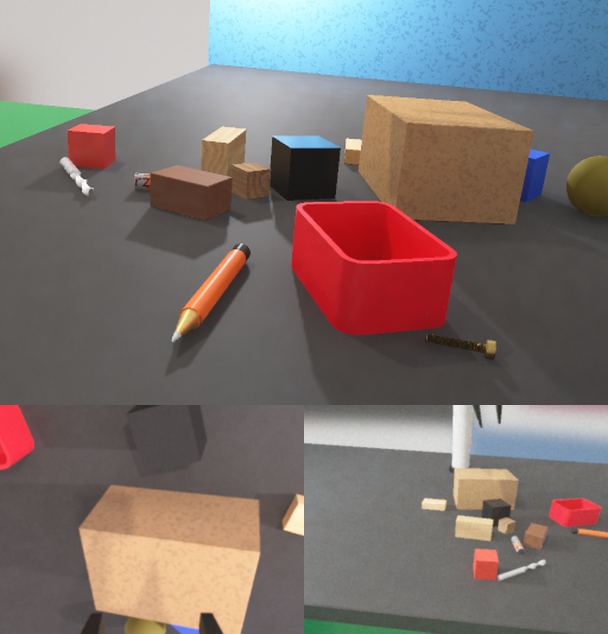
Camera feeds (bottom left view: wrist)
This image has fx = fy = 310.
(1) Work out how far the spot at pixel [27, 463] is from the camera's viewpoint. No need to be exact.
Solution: roughly 35 cm
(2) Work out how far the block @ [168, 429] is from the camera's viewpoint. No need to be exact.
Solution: roughly 24 cm
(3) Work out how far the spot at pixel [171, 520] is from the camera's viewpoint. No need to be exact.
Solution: roughly 28 cm
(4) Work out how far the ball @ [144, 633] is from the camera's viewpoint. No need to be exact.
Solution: roughly 39 cm
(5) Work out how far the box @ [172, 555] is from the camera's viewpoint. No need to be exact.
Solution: roughly 26 cm
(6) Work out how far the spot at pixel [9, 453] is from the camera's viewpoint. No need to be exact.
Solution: roughly 30 cm
